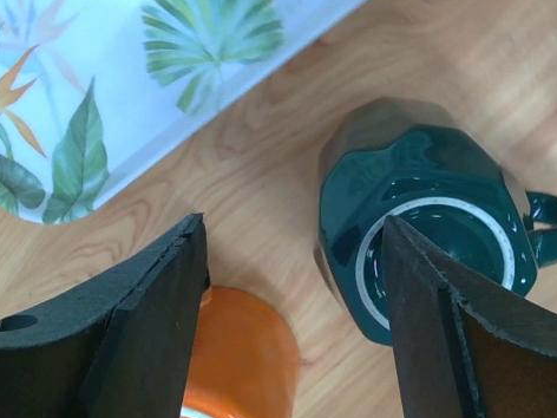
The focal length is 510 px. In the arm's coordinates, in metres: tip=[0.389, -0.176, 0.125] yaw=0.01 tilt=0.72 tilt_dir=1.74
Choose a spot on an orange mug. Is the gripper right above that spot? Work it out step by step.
Orange mug: pixel (242, 372)
Where the gripper would land: (322, 159)
Gap right in the image ~ -0.029 m
Gap up in the image ~ -0.087 m
Image right, in the arm's axes = (cos(yaw), sin(yaw)) = (cos(0.01), sin(0.01)) = (1.000, 0.010)
Image up, in the arm's axes = (-sin(yaw), cos(yaw)) = (-0.010, 1.000)
Move = gap right * image right + gap up * image up = -0.029 * (1.000, 0.010) + (-0.087) * (-0.010, 1.000) = (-0.028, -0.087) m
Goal = tip + move = (0.389, -0.176) + (-0.028, -0.087) = (0.361, -0.263) m
Length of the move = sqrt((-0.028)**2 + (-0.087)**2) = 0.091 m
Lined up (within 0.02 m)? 0.091 >= 0.02, so no
